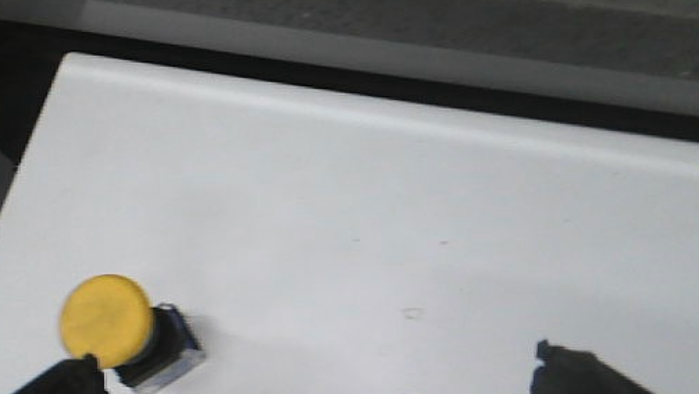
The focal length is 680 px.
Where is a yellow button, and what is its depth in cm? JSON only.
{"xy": [107, 320], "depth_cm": 26.3}
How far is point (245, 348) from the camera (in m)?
0.329
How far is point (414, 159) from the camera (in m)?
0.360
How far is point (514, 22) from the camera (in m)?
0.308
